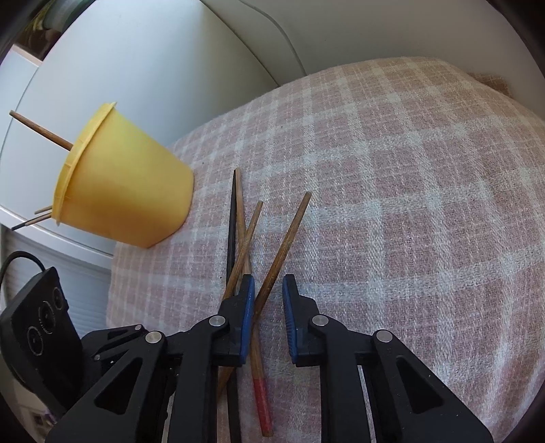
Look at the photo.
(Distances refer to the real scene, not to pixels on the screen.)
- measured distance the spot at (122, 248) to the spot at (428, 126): 44.1 centimeters.
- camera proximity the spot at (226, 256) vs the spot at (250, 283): The spot at (250, 283).
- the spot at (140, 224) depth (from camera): 18.6 centimeters.
